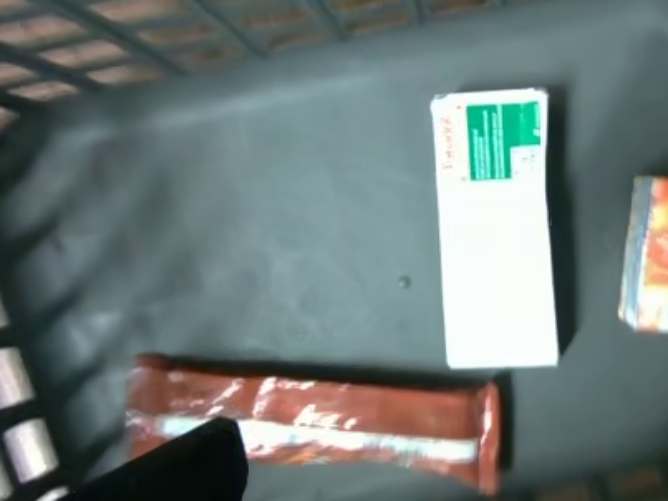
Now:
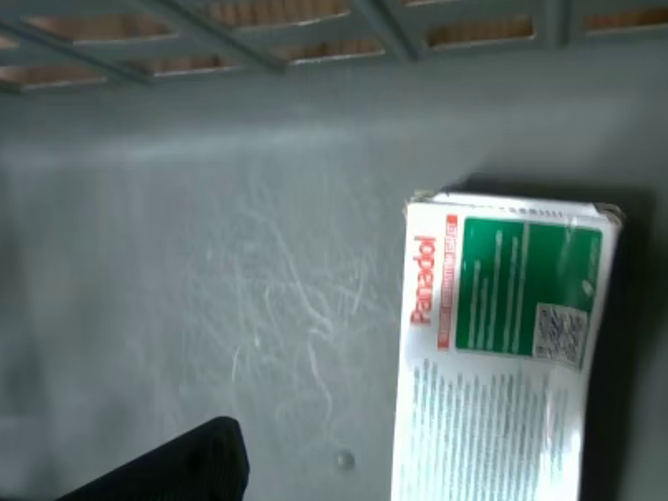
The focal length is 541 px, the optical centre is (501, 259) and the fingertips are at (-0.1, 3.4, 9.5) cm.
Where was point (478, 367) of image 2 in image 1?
[484, 188]
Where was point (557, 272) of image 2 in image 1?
[520, 128]
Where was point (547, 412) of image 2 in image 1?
[526, 206]
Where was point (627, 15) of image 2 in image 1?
out of view
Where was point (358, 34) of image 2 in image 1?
[398, 8]
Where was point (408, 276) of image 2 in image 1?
[438, 144]
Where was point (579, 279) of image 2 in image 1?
[531, 129]
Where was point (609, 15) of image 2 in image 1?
out of view
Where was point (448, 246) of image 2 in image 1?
[459, 122]
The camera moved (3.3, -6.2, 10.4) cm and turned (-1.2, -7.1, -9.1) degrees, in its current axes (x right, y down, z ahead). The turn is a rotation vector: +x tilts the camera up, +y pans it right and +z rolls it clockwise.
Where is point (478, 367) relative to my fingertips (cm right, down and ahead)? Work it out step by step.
Same point in image 1: (484, 188)
Lens distortion: small
Without the rotation = (484, 188) rotated by (1.2, 7.1, 9.1) degrees = (563, 180)
Disparity in y = 180 - 367 = -187 px
Pixels from centre = 180 - 259 = -79 px
Depth = (focal length × move down - pixels from centre × move ahead) / disparity = (541 × (-6.2) - (-79) × 10.4) / (-187) = (-3354.2 - (-821.6)) / (-187) = -2532.6 / (-187) = 13.5 cm
Right of the camera = (x - centre x) × depth / focal length = (478 - 501) × 13.5 / 541 = -0.6 cm
Down from the camera = (y - centre y) × depth / focal length = (367 - 259) × 13.5 / 541 = 2.7 cm
From the fingertips = (right, down, depth) - fingertips = (-0.6, 2.7, 13.5) - (-0.1, 3.4, 9.5) = (-0.5, -0.7, 4.0) cm
Is that point where the fingertips would close? no
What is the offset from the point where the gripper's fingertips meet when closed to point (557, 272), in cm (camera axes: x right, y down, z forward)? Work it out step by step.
Same point in image 1: (520, 128)
Lens distortion: small
Without the rotation = (520, 128) rotated by (1.2, 7.1, 9.1) degrees = (610, 124)
Disparity in y = 124 - 272 = -148 px
Pixels from centre = 124 - 259 = -135 px
Depth = (focal length × move down - pixels from centre × move ahead) / disparity = (541 × (-6.2) - (-135) × 10.4) / (-148) = (-3354.2 - (-1404)) / (-148) = -1950.2 / (-148) = 13.2 cm
Right of the camera = (x - centre x) × depth / focal length = (557 - 501) × 13.2 / 541 = 1.4 cm
Down from the camera = (y - centre y) × depth / focal length = (272 - 259) × 13.2 / 541 = 0.3 cm
From the fingertips = (right, down, depth) - fingertips = (1.4, 0.3, 13.2) - (-0.1, 3.4, 9.5) = (1.5, -3.1, 3.7) cm
Is that point where the fingertips would close? no
